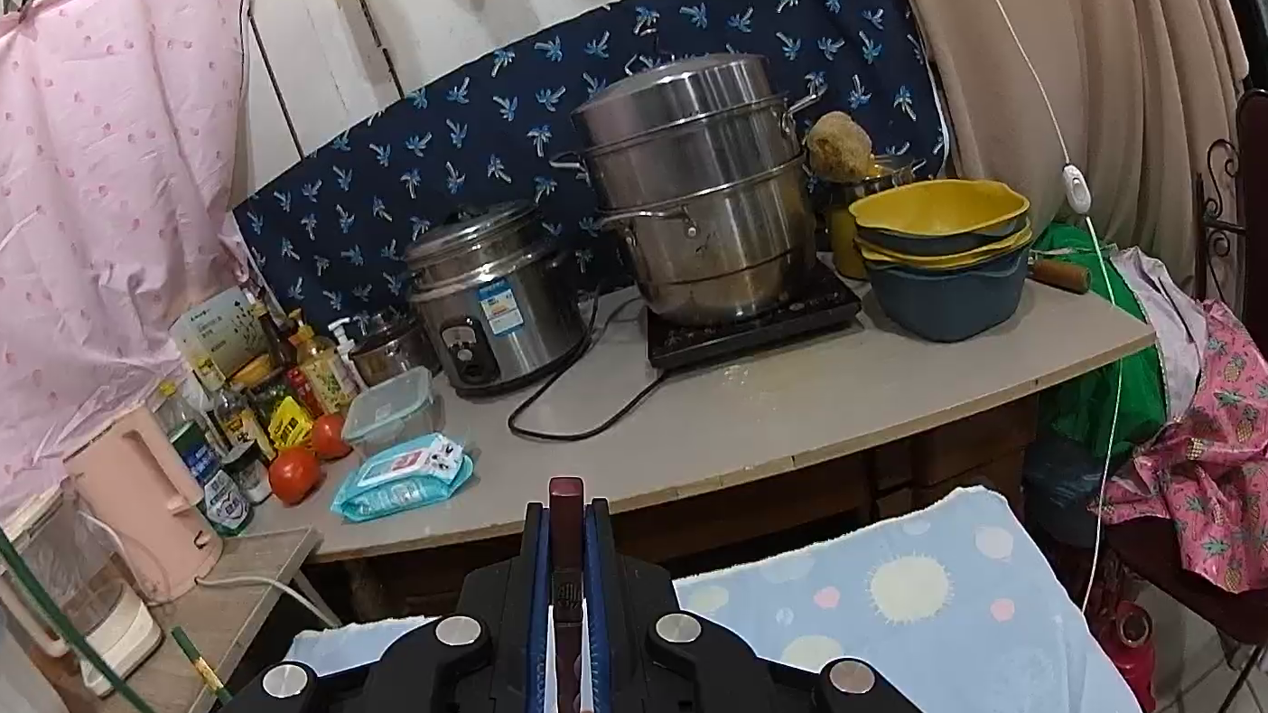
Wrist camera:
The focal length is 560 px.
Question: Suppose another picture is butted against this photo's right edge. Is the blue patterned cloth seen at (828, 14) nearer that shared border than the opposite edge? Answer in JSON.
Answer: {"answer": "yes"}

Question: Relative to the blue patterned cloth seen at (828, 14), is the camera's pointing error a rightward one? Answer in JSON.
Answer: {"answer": "no"}

